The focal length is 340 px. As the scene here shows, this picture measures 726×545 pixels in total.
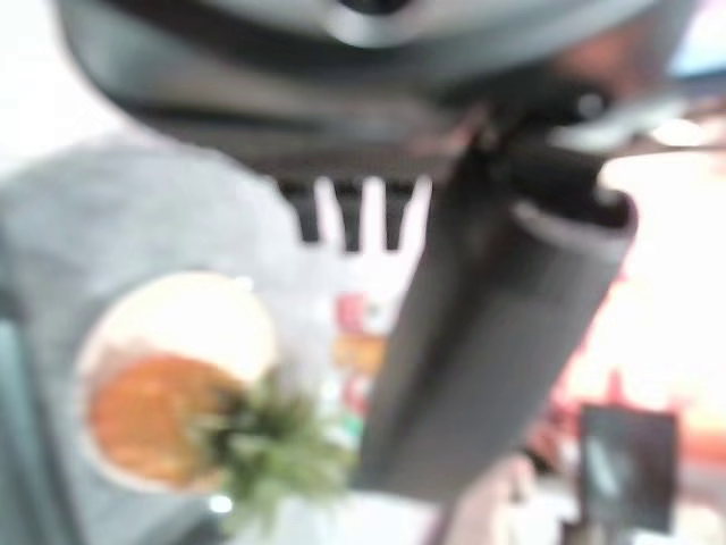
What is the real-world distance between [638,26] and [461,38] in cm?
2.3

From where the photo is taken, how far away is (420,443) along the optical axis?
0.310ft

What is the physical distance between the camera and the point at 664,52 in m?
0.04

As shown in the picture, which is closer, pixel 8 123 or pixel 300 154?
pixel 300 154

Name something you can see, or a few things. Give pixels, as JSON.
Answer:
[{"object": "pineapple", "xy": [171, 421]}]

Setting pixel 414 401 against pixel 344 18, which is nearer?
pixel 344 18

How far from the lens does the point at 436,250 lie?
70 mm

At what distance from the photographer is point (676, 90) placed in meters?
0.05

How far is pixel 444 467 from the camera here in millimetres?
100

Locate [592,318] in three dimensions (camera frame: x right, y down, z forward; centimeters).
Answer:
(4.2, 0.6, 6.7)

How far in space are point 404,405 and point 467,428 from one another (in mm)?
17

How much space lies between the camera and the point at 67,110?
0.23 metres

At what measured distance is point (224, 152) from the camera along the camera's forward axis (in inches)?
2.44

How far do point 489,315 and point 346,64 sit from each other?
1.84 inches

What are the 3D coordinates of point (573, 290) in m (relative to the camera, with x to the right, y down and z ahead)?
(0.035, 0.001, 0.061)

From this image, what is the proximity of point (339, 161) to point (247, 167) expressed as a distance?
0.02 metres

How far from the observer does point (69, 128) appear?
0.23 metres

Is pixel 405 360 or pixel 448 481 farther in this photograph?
pixel 448 481
